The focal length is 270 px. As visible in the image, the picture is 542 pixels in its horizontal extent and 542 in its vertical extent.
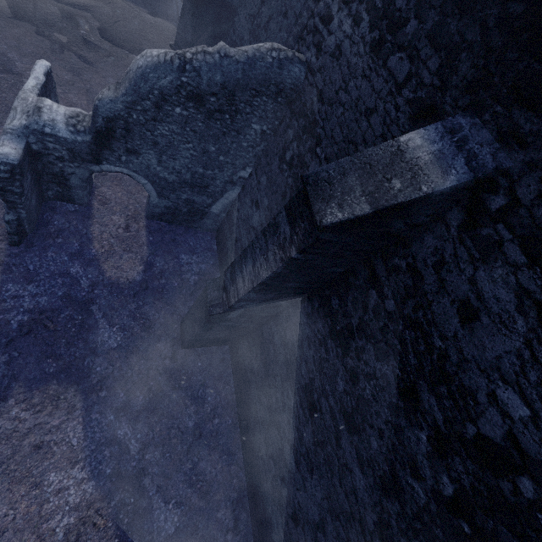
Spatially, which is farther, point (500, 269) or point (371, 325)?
point (371, 325)

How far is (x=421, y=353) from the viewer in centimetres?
264

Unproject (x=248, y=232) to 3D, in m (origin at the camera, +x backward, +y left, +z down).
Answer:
(-6.03, 0.50, -0.86)

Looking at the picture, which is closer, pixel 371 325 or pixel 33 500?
pixel 371 325

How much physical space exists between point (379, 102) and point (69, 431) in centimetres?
672

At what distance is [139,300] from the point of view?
6.02 meters

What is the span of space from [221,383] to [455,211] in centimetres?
549

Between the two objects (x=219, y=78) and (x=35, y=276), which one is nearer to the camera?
(x=219, y=78)

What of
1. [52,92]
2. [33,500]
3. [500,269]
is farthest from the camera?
[52,92]

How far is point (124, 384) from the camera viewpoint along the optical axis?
517 cm

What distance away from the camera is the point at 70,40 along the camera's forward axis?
8633mm

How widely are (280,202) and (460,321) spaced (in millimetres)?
3440

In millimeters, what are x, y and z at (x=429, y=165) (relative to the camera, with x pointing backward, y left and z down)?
(-2334, -1368, -908)

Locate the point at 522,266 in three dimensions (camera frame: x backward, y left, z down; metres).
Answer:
(-2.04, -1.89, -0.04)

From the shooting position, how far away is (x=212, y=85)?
4.46 meters

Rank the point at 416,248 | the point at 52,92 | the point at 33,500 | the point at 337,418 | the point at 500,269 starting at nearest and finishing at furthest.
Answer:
the point at 500,269, the point at 416,248, the point at 337,418, the point at 33,500, the point at 52,92

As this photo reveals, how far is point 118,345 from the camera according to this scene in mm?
5414

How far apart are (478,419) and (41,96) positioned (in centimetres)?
835

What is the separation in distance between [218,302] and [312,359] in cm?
166

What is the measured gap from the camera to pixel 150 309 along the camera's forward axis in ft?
19.8

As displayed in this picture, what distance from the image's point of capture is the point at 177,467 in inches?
197

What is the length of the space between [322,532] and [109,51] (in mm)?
13876

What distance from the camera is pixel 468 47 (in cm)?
245
